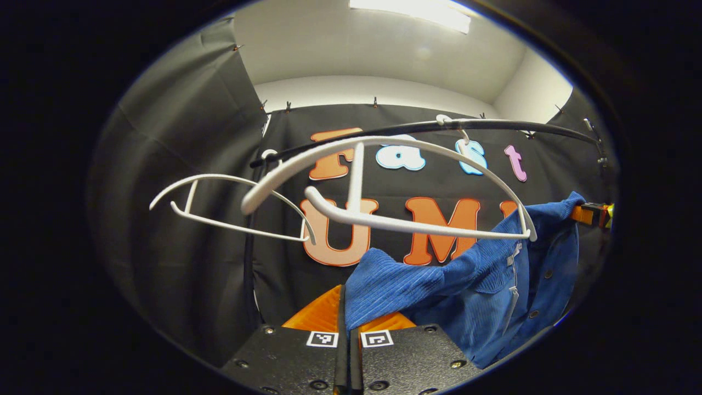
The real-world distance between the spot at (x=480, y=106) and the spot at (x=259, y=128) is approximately 234.7 centimetres.
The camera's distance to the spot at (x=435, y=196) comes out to 68.8 centimetres.
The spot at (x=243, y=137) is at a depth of 70.8 centimetres.
